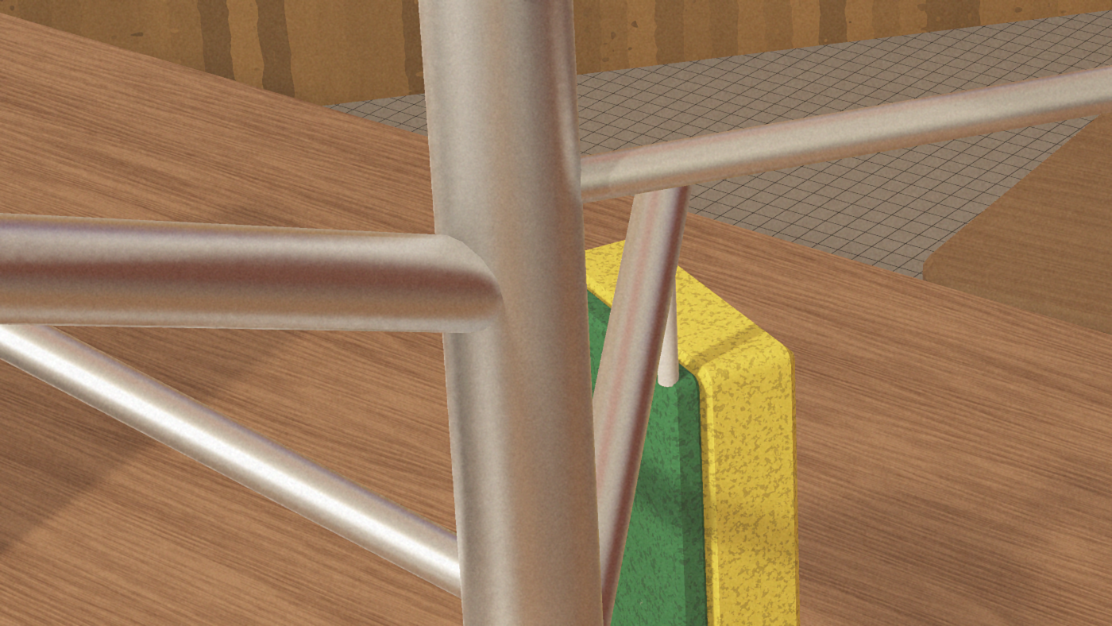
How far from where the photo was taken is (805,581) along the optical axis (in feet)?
2.805

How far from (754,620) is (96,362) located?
0.560 ft

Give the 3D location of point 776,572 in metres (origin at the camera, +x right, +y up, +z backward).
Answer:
(0.040, -0.047, -0.577)

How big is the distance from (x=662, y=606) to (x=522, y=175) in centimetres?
19.8

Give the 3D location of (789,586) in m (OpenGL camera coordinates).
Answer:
(0.043, -0.050, -0.580)

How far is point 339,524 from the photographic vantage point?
43.8 cm

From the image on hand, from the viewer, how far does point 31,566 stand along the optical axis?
0.881 meters

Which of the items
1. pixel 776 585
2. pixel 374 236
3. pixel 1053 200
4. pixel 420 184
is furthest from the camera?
pixel 1053 200

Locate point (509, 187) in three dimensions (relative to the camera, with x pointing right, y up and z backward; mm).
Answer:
(-6, 16, -393)

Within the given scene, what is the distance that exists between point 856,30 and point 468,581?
116.46 inches

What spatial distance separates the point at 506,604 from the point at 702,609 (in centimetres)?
15.5

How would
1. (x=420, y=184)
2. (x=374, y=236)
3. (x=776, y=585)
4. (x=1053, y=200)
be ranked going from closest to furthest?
(x=374, y=236) < (x=776, y=585) < (x=420, y=184) < (x=1053, y=200)

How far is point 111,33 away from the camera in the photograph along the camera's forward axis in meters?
3.184

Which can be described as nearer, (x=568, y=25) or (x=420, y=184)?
(x=568, y=25)

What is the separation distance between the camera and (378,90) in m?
3.268

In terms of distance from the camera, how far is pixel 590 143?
123.82 inches

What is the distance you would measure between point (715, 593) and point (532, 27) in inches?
8.22

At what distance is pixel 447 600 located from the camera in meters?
0.855

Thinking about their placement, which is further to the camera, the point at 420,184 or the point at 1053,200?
the point at 1053,200

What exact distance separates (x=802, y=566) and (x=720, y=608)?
29.1cm

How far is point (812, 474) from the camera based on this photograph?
906 millimetres

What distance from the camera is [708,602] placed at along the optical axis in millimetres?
574
